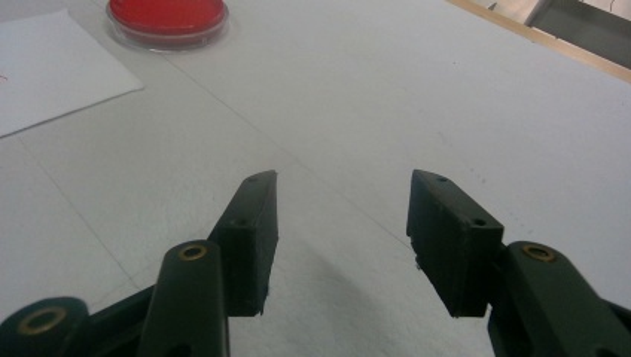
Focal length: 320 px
Depth to pixel (x=502, y=194), please. Tell me briefly.
18.1 centimetres, roughly.
Determine whether pixel (x=426, y=223) or pixel (x=454, y=152) is closer to the camera. Tell me briefly.
Pixel (x=426, y=223), I think.
Depth check: is pixel (x=176, y=31) in front of pixel (x=488, y=15) from the camera's point of view? True or false?
true
